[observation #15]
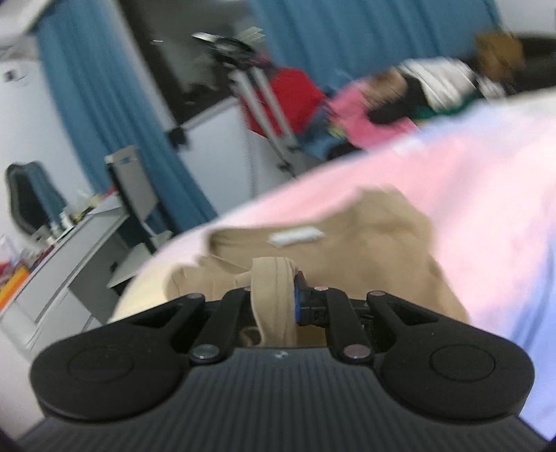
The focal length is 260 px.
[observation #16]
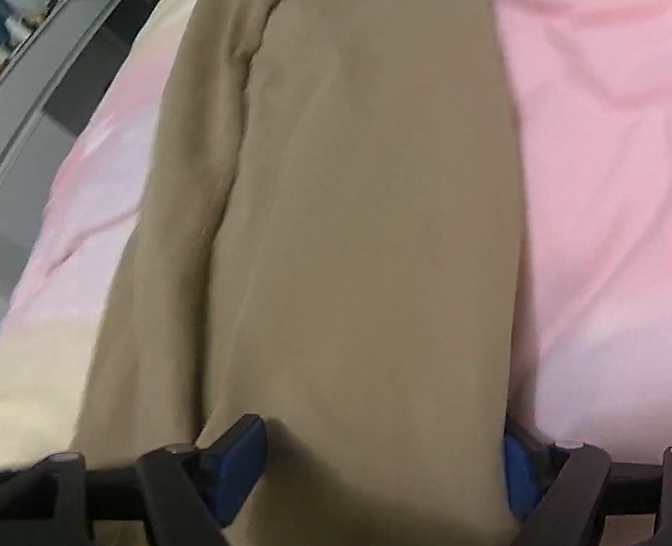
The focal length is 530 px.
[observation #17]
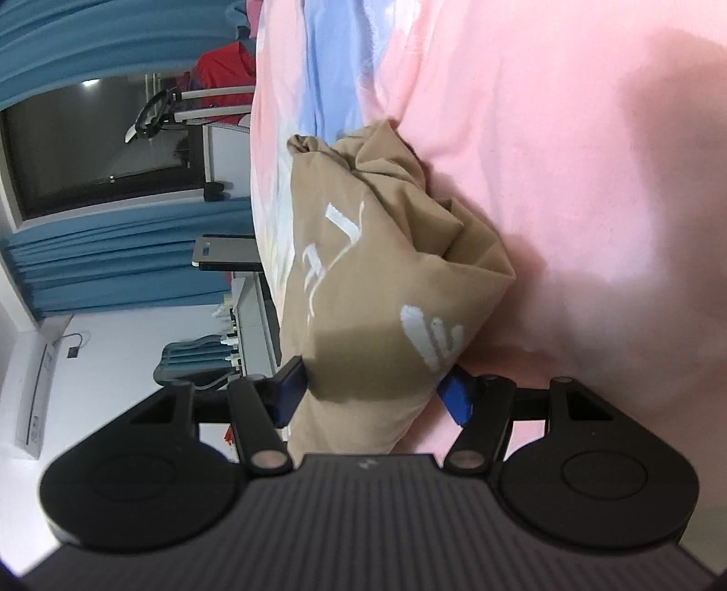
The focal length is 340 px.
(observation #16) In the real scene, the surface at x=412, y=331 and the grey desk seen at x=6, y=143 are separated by 132.8 centimeters, point to point.
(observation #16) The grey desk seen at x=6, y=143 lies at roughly 110.8 centimeters from the camera.
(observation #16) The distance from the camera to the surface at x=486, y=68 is 19.6 centimeters.
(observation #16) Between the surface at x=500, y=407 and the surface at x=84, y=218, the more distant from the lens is the surface at x=84, y=218.
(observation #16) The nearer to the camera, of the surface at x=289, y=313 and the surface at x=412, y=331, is the surface at x=412, y=331.
